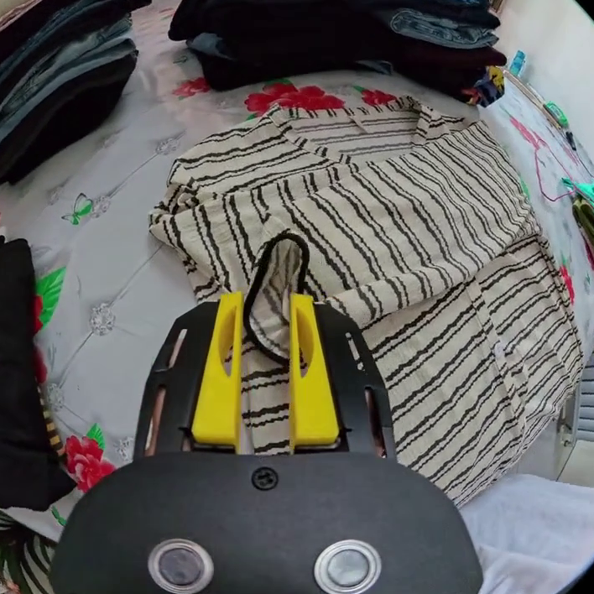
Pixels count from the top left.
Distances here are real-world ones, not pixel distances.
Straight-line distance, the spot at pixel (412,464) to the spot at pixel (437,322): 5.8 in.
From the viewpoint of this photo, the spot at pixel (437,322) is 9.0 in away.
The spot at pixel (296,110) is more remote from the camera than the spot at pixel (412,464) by 3.8 in.
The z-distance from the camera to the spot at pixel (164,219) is 8.0 in.
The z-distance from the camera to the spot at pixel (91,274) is 7.9 in.
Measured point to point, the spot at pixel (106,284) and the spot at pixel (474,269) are 16.2 in apart.
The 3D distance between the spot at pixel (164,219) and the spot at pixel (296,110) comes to 9.9 in.
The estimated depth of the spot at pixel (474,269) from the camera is 9.0 in.
